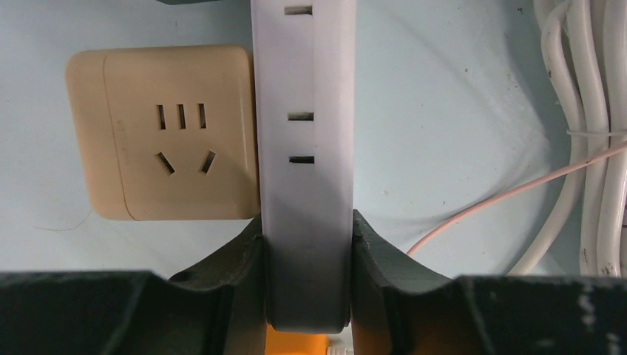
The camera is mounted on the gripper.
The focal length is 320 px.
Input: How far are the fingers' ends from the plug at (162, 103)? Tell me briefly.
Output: Measured at the fingertips, my distance to the plug at (162, 103) is 8cm.
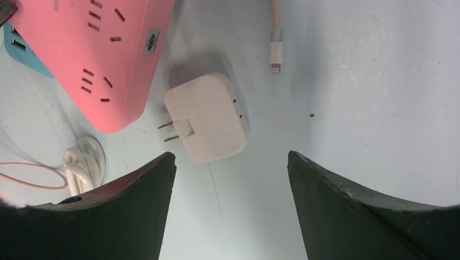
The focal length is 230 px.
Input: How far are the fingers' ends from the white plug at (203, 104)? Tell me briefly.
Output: Measured at the fingertips, my distance to the white plug at (203, 104) is 5cm.
